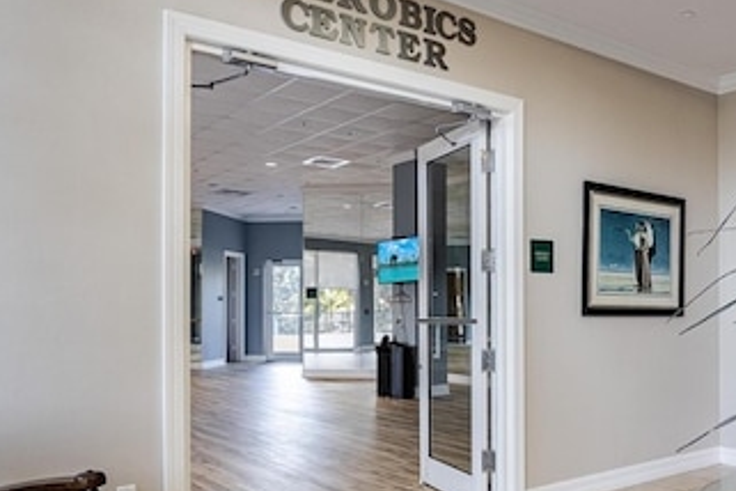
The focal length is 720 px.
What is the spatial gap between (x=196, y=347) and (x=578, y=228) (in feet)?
41.8

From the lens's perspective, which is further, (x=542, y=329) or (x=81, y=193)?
(x=542, y=329)

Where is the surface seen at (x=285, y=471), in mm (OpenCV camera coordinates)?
(-569, 1626, 5165)

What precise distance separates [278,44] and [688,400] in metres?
3.54

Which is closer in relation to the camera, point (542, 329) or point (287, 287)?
point (542, 329)

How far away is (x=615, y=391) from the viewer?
4.32 metres

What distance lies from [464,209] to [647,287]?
134 centimetres

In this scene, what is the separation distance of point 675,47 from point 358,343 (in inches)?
421

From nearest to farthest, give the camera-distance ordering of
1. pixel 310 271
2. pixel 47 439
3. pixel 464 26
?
1. pixel 47 439
2. pixel 464 26
3. pixel 310 271

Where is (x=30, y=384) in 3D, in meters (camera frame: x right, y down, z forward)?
(-1.17, 0.50, 2.69)

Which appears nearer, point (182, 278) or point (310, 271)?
point (182, 278)

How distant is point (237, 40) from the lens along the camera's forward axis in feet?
10.4

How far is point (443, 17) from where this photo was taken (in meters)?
3.78

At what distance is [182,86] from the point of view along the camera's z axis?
305 cm

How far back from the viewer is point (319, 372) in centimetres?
1245

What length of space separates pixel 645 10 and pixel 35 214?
321 cm

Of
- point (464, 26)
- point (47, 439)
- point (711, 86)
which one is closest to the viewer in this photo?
point (47, 439)

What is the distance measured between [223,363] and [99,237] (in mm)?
12447

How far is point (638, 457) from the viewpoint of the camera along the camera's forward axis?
438cm

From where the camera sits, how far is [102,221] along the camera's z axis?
2867 mm

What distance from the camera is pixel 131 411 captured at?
2.85 metres

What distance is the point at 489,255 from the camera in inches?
158

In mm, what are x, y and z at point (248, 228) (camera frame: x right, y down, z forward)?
(-2471, -328, 16029)
